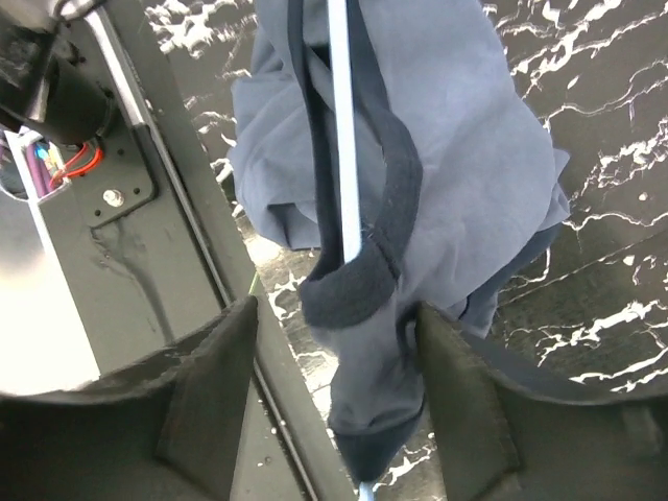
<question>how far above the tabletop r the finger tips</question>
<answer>About 0.172 meters</answer>
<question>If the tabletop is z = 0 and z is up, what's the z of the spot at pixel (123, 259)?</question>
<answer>About 0.000 meters</answer>
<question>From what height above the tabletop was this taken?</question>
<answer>About 0.321 meters</answer>
